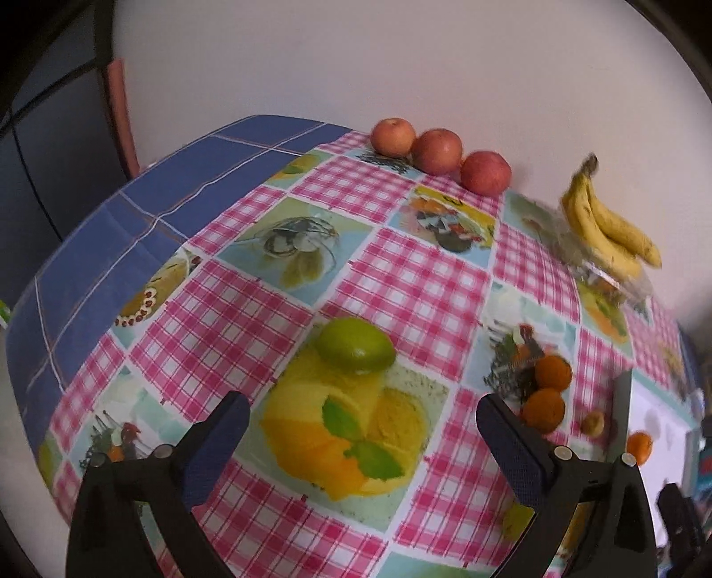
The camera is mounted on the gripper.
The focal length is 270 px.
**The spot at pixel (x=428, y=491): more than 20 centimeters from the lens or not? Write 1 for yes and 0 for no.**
0

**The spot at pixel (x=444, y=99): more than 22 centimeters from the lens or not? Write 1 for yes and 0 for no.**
1

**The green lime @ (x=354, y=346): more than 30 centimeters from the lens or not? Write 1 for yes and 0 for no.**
0

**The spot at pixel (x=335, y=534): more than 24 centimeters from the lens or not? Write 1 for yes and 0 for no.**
0

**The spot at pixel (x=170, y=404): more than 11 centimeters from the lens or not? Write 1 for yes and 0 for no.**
1

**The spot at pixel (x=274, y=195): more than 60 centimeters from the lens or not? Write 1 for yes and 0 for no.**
0

